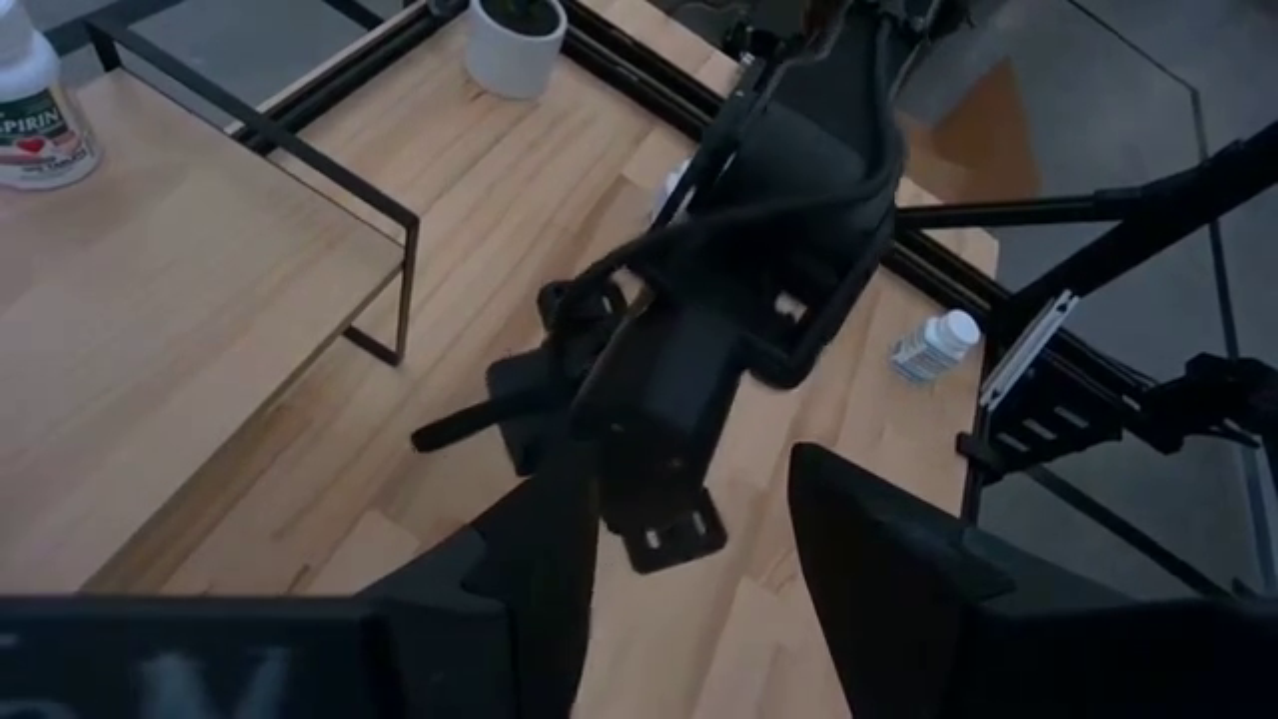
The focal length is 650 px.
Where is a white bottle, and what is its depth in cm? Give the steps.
Position in the image: (929, 350)
Edges: (899, 373), (974, 319)
Span in pixels = sqrt((974 - 899)^2 + (373 - 319)^2) = 92 px
Actual span: about 9.2 cm
Depth = focal length * actual span / span in pixels = 650 * 9.2 / 92 = 65.0 cm
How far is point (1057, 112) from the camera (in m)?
3.052
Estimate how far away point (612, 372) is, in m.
0.231
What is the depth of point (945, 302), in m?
0.789
